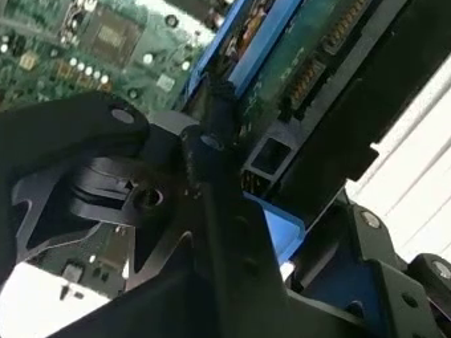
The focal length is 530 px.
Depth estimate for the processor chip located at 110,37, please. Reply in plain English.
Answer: About 435 mm.
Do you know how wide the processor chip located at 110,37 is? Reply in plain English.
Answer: The processor chip located at 110,37: about 40 mm.
